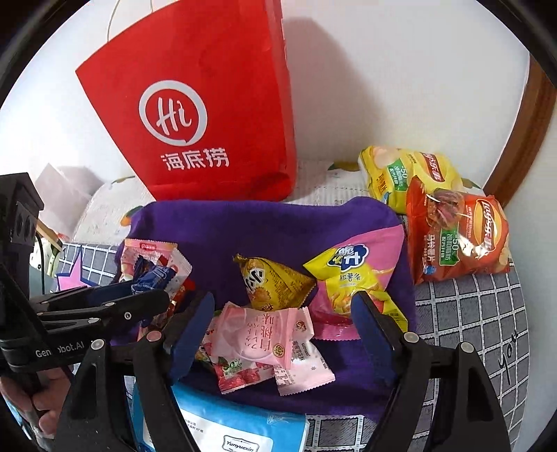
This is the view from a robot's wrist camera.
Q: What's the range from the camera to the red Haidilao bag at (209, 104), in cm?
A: 16.4 cm
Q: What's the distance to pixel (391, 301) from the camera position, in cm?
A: 15.3 cm
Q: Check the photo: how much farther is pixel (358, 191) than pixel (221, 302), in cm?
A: 7.8 cm
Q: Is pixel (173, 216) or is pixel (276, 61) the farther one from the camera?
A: pixel (173, 216)
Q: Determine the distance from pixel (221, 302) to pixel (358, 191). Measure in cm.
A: 23.9 cm
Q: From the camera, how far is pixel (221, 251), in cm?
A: 25.2 cm
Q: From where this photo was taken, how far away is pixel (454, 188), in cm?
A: 23.4 cm
